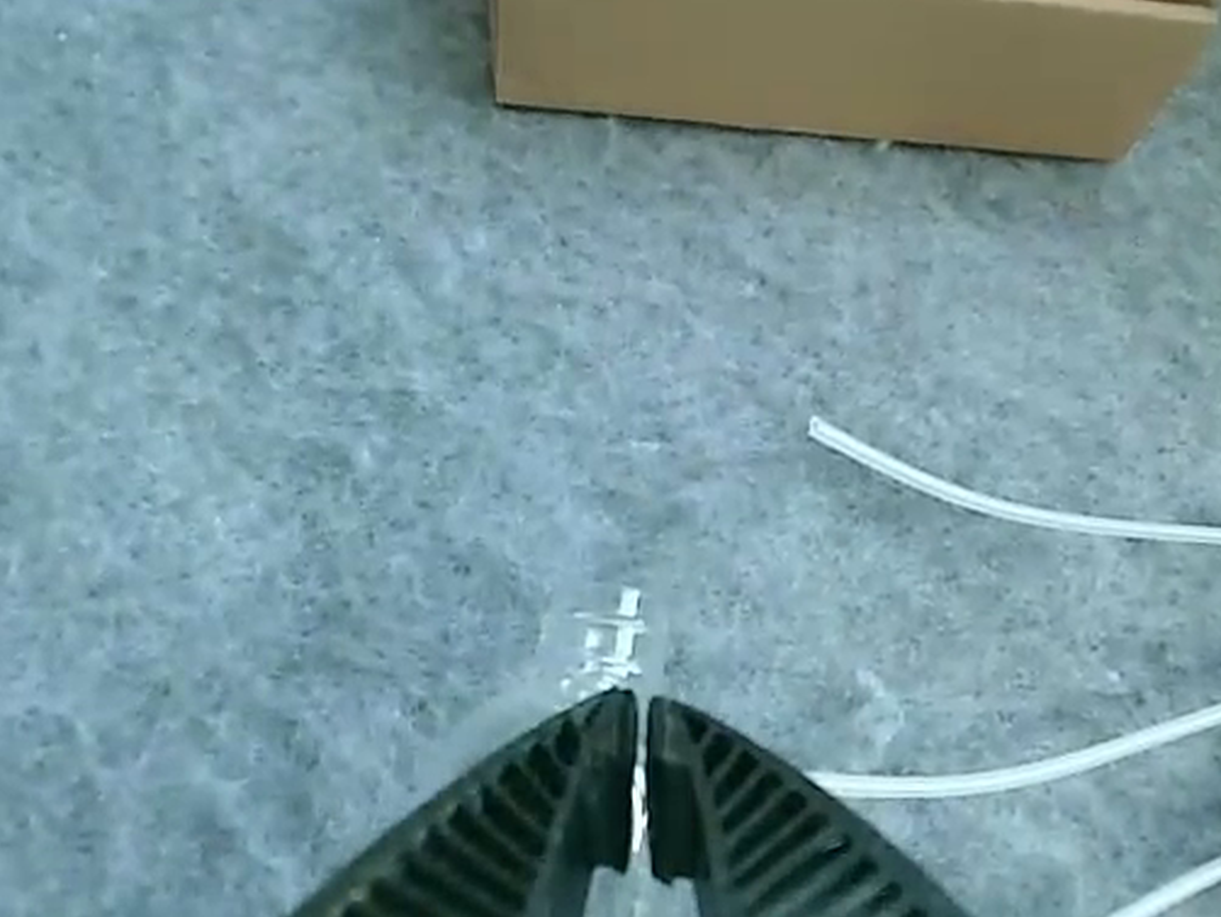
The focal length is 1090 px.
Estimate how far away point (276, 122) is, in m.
0.221
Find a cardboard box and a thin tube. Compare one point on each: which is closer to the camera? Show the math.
Cardboard box: pixel (969, 35), depth ≈ 22.7 cm
Thin tube: pixel (925, 789), depth ≈ 17.6 cm
Comparison: 17.6 < 22.7
Answer: thin tube
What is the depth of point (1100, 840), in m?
0.177
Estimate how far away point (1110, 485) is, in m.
0.215
